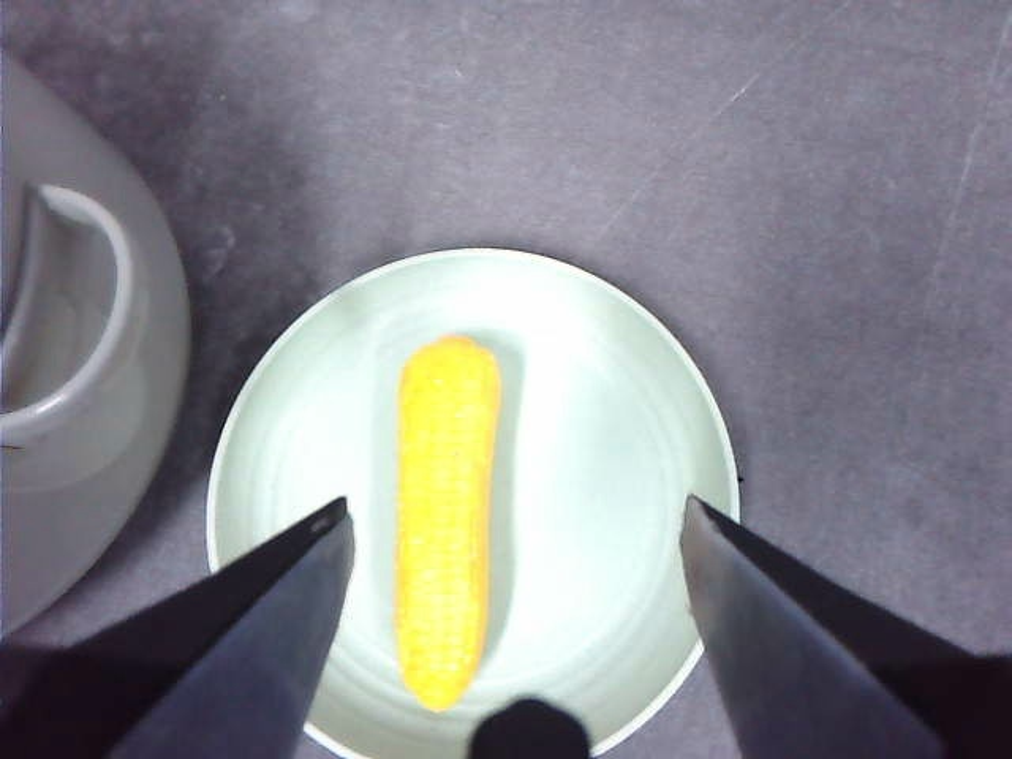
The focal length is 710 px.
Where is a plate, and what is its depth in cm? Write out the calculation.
Location: (633, 411)
Endpoints: (207, 503), (739, 503)
Size in the image = 739 - 207 = 532 px
Real size ~ 20.0 cm
Distance from the camera = focal length * real size / size in the image = 710 * 20.0 / 532 = 26.7 cm
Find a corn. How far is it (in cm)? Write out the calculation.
Location: (445, 514)
Endpoints: (439, 711), (451, 338)
Size in the image = sqrt((451 - 439)**2 + (711 - 338)**2) = 373 px
Real size ~ 13.5 cm
Distance from the camera = focal length * real size / size in the image = 710 * 13.5 / 373 = 25.7 cm
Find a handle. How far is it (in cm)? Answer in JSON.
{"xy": [64, 317], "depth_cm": 20.0}
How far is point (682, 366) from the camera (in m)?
0.282
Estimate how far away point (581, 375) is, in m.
0.302
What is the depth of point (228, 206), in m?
0.334
